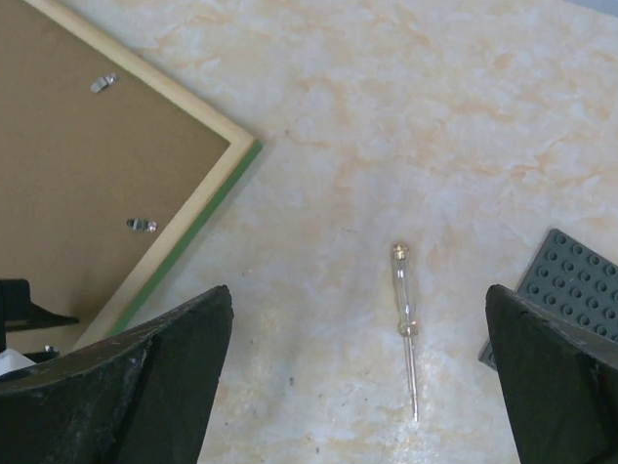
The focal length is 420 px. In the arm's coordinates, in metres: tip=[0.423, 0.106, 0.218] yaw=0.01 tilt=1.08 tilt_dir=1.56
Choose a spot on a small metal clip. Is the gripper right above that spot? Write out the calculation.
Small metal clip: at (106, 81)
Spot straight below the gripper: (350, 312)
Gap right in the image ≈ -0.210 m
Gap up in the image ≈ 0.190 m
Image right, in the arm's axes = (cos(yaw), sin(yaw)) = (cos(0.01), sin(0.01)) = (1.000, 0.010)
Image up, in the arm's axes = (-sin(yaw), cos(yaw)) = (-0.010, 1.000)
Move = gap right × image right + gap up × image up = -0.210 × (1.000, 0.010) + 0.190 × (-0.010, 1.000) = (-0.212, 0.188) m
Goal = tip + move = (0.423, 0.106) + (-0.212, 0.188) = (0.211, 0.294) m
Distance to move = √((-0.212)² + 0.188²) = 0.283 m
Lined up (within 0.02 m)? 0.283 ≥ 0.02, so no
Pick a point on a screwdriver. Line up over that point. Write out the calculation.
Screwdriver: at (408, 330)
Spot straight below the gripper: (350, 312)
Gap right in the image ≈ 0.047 m
Gap up in the image ≈ -0.014 m
Image right, in the arm's axes = (cos(yaw), sin(yaw)) = (cos(0.01), sin(0.01)) = (1.000, 0.010)
Image up, in the arm's axes = (-sin(yaw), cos(yaw)) = (-0.010, 1.000)
Move = gap right × image right + gap up × image up = 0.047 × (1.000, 0.010) + (-0.014) × (-0.010, 1.000) = (0.047, -0.014) m
Goal = tip + move = (0.423, 0.106) + (0.047, -0.014) = (0.470, 0.092) m
Distance to move = √(0.047² + (-0.014)²) = 0.049 m
Lined up before the move (within 0.02 m)? 0.049 ≥ 0.02, so no
